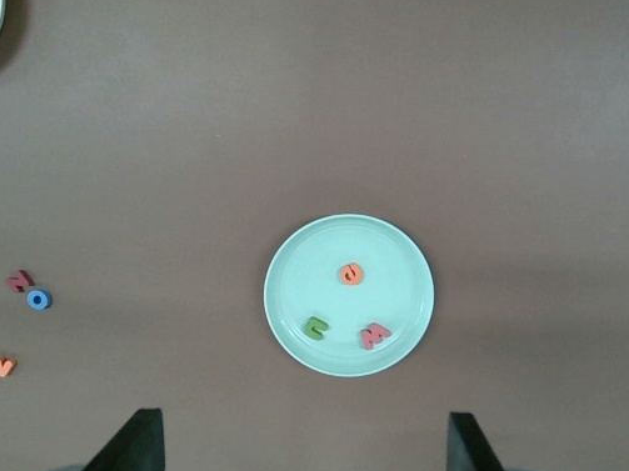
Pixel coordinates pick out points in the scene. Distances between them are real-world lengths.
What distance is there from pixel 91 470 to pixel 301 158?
0.47 metres

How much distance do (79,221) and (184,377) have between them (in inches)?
9.17

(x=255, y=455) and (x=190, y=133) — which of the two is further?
(x=255, y=455)

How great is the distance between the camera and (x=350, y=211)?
57.0 cm

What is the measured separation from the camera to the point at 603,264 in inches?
21.95

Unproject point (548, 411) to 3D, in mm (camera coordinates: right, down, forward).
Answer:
(300, 226, 595)

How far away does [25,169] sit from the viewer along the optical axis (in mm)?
592

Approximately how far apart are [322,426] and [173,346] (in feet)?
0.71

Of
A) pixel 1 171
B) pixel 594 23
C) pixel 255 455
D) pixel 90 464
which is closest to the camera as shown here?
pixel 90 464

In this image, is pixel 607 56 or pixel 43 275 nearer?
pixel 607 56

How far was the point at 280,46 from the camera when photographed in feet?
1.78

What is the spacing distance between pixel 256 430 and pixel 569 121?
53.9 centimetres

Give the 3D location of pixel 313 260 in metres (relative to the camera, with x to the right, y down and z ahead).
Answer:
(-0.001, 0.030, 0.577)

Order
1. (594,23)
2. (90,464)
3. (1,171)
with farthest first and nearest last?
(1,171)
(594,23)
(90,464)

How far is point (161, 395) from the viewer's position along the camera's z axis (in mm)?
633

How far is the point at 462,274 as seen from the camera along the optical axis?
573 millimetres

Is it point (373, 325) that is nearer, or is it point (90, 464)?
point (90, 464)

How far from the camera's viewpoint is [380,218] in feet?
1.87

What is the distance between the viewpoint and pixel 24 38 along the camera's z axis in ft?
1.85

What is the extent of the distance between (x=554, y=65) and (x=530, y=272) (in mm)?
238

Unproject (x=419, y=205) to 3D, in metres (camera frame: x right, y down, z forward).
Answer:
(0.123, -0.035, 0.563)

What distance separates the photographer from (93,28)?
0.56m

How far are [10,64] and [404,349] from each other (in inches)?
22.14
